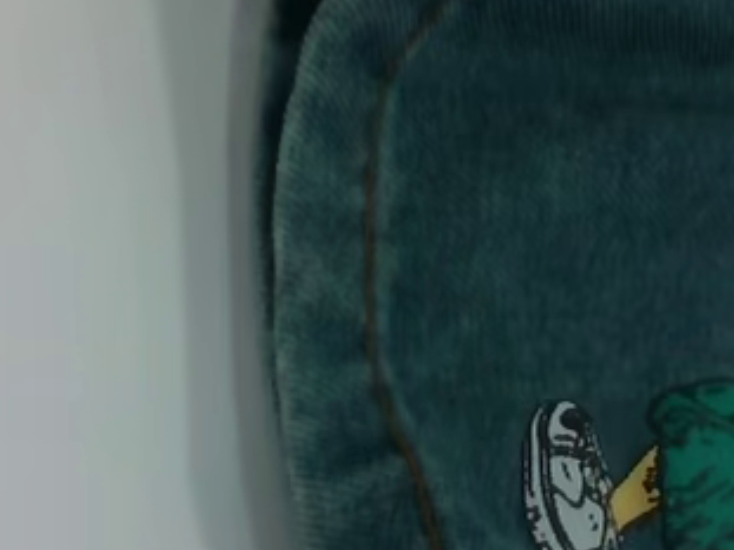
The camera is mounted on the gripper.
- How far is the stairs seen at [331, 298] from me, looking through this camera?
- stairs not visible
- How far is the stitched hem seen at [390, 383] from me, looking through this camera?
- 7.3 in
